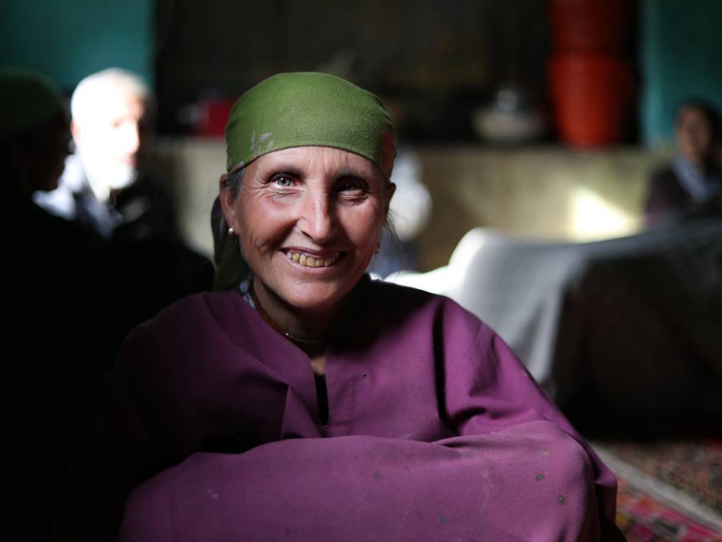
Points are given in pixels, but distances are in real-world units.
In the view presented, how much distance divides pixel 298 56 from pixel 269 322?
5044mm

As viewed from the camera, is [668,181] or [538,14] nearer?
[668,181]

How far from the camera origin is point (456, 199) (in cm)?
585

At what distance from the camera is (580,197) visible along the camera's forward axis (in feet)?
19.8

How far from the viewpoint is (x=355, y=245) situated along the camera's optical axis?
4.13 feet

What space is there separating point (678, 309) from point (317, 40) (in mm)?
3812

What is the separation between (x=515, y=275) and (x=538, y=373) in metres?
0.47

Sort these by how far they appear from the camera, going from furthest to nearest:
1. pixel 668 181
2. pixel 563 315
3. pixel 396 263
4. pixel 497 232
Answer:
pixel 497 232 > pixel 668 181 > pixel 563 315 > pixel 396 263

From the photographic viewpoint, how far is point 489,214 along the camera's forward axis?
595 cm

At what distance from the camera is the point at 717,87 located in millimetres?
6108

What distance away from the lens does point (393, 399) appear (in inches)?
50.3

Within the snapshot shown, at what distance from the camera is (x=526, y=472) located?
116 centimetres

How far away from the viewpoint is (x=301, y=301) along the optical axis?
4.11 ft

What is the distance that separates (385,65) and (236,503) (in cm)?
556

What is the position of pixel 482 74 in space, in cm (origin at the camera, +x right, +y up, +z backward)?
(100, 161, -651)

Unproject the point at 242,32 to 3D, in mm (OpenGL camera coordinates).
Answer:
(-893, 1794, -5924)

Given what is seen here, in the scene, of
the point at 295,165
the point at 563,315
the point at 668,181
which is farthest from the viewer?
the point at 668,181

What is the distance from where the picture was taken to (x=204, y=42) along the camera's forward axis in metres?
5.86

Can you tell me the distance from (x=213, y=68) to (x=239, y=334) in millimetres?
4981

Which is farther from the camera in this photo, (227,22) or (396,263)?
(227,22)

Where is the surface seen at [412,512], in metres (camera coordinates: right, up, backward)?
(0.07, -0.34, -1.13)

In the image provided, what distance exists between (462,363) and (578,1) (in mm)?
5337

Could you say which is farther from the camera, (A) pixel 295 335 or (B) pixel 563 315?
(B) pixel 563 315
